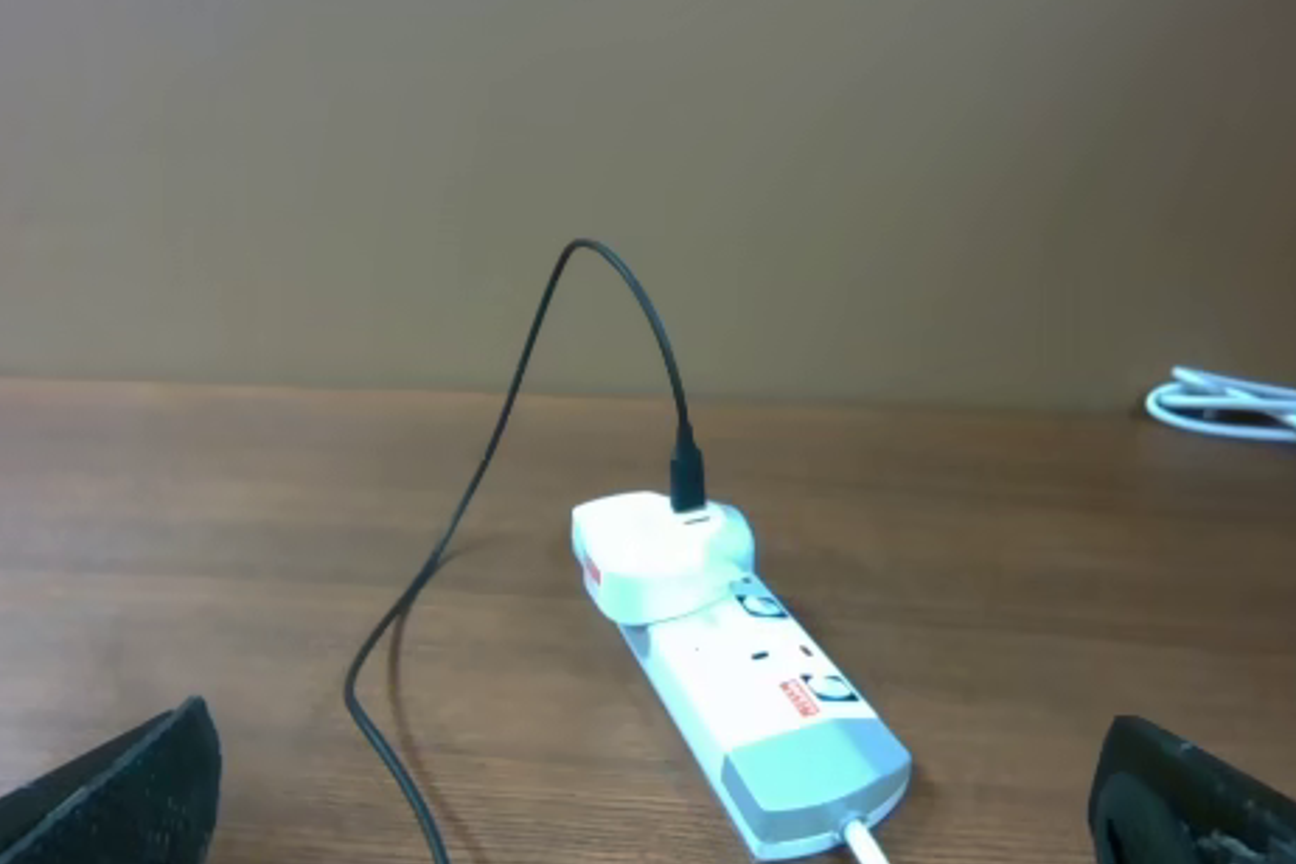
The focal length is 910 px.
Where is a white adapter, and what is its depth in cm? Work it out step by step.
Position in the image: (660, 554)
Edge pixels: (662, 704), (796, 621)
Size in the image = √((796 − 662)² + (704 − 621)²) = 158 px
Real size ≈ 6.6 cm
Depth = focal length × real size / size in the image = 910 × 6.6 / 158 = 38.0 cm
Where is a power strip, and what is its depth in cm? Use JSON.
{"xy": [750, 694], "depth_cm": 33.7}
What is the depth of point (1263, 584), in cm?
44.9
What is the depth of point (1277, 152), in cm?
55.3
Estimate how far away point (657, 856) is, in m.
0.30
